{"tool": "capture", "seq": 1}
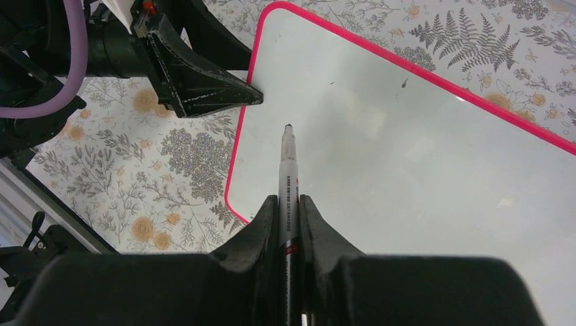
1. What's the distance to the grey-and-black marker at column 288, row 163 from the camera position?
Roughly 0.153 metres
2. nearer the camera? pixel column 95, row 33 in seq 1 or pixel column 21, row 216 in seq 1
Pixel column 95, row 33 in seq 1
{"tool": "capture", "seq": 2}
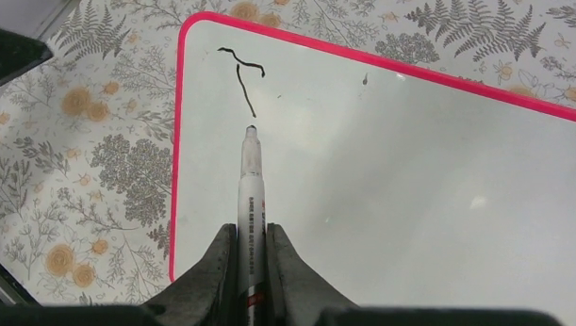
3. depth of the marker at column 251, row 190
Roughly 0.149 metres
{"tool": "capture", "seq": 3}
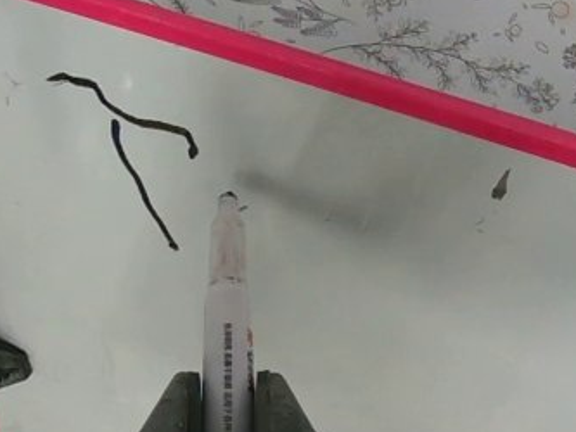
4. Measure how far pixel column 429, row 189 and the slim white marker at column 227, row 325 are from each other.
Roughly 0.071 metres
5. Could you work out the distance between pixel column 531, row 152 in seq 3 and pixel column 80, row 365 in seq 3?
Roughly 0.162 metres
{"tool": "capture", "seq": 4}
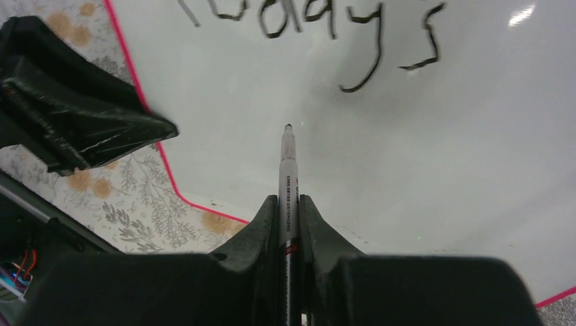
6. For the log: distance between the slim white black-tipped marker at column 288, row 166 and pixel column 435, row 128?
Roughly 0.109 metres
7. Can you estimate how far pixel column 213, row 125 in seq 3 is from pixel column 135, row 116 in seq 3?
Roughly 0.020 metres
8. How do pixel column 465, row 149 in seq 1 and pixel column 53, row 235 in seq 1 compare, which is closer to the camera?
Pixel column 465, row 149 in seq 1
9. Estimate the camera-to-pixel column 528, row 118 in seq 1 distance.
Roughly 0.417 metres
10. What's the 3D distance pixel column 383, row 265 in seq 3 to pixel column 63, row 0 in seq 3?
Roughly 0.102 metres
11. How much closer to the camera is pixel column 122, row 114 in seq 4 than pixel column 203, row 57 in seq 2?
0.064 metres
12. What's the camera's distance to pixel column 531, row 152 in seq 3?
Roughly 0.171 metres
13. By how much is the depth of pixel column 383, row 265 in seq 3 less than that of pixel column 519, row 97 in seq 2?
0.034 metres
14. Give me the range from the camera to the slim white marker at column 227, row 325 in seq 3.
Roughly 0.133 metres
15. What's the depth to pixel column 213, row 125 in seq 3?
Roughly 0.186 metres
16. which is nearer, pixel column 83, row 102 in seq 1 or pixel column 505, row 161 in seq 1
Pixel column 505, row 161 in seq 1
